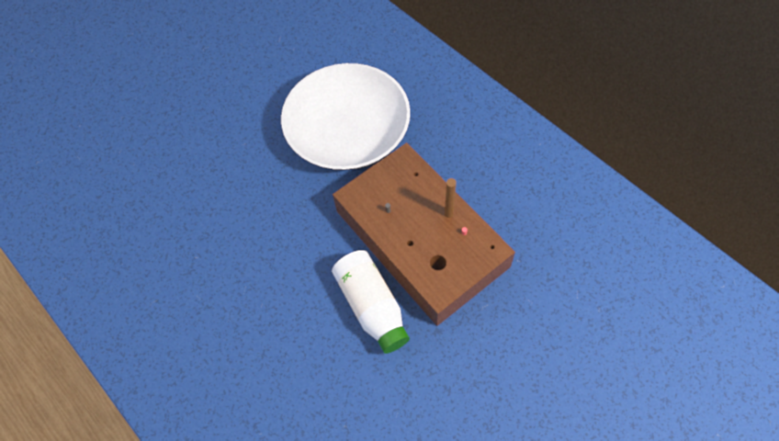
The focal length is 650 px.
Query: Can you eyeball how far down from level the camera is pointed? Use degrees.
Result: around 63°
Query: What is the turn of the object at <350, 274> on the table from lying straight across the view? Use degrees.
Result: around 61°
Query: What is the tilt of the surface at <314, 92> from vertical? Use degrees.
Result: around 40°
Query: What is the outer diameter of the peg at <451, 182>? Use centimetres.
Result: around 1.0 centimeters
